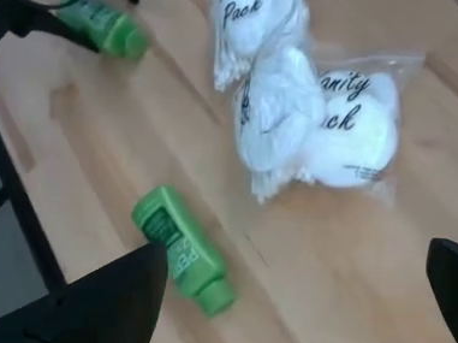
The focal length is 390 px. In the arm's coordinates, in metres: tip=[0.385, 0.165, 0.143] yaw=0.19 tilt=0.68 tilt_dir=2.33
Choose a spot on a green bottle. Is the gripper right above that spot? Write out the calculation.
Green bottle: pixel (164, 219)
Where the gripper would land: (384, 268)
Error right in the picture ≈ -0.143 m
Error up in the picture ≈ 0.035 m
Picture right, in the arm's axes = (cos(yaw), sin(yaw)) = (cos(0.19), sin(0.19)) = (0.982, 0.189)
Picture up, in the arm's axes = (-sin(yaw), cos(yaw)) = (-0.189, 0.982)
Move = error right × picture right + error up × picture up = -0.143 × (0.982, 0.189) + 0.035 × (-0.189, 0.982) = (-0.147, 0.007) m
Target = tip + move = (0.385, 0.165) + (-0.147, 0.007) = (0.238, 0.172) m
Distance to move = √((-0.147)² + 0.007²) = 0.147 m
Lined up (within 0.02 m)? 0.147 ≥ 0.02, so no
